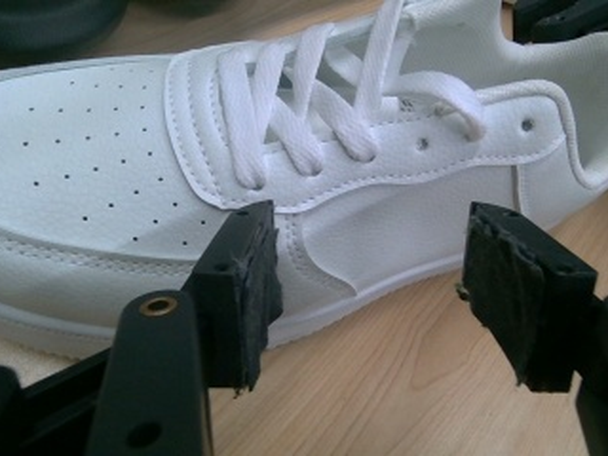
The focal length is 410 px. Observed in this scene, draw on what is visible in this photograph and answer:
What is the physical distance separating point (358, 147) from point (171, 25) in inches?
6.38

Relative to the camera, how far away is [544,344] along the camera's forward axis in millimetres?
72

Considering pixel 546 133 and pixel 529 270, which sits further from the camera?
pixel 546 133

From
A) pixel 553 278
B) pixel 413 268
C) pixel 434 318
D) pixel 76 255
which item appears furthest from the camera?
pixel 434 318

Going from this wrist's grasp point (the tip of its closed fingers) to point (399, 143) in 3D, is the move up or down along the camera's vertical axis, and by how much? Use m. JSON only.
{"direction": "up", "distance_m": 0.028}

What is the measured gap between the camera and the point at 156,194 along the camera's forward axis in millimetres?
116

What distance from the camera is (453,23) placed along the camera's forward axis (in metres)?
0.144

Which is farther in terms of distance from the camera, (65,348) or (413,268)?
(413,268)

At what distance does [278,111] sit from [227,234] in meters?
0.056

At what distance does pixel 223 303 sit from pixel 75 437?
0.029m

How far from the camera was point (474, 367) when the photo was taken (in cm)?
18.6

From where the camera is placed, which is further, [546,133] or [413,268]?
[413,268]

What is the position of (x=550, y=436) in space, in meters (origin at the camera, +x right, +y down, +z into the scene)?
(0.113, 0.096, 0.181)

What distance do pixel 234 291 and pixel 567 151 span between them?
0.450 ft

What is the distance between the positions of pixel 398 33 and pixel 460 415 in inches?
6.13

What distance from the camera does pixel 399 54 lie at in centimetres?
13.6

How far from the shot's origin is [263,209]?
101 mm

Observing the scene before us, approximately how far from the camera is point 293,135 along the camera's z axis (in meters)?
0.120

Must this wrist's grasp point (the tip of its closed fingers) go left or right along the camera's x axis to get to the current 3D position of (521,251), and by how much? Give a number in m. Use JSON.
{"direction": "right", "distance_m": 0.025}

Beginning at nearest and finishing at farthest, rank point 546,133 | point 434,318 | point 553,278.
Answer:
point 553,278
point 546,133
point 434,318

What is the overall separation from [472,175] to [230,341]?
10.1cm

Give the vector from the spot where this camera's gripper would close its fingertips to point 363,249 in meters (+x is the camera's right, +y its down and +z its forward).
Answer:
(0.004, 0.006, 0.035)

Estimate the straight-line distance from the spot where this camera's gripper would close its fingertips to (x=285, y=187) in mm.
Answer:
27

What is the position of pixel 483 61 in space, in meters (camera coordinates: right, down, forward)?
(0.071, -0.066, 0.158)

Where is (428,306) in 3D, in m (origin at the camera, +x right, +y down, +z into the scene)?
(0.060, 0.038, 0.194)

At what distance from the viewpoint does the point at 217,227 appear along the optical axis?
0.118 meters

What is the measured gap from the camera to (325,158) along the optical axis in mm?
123
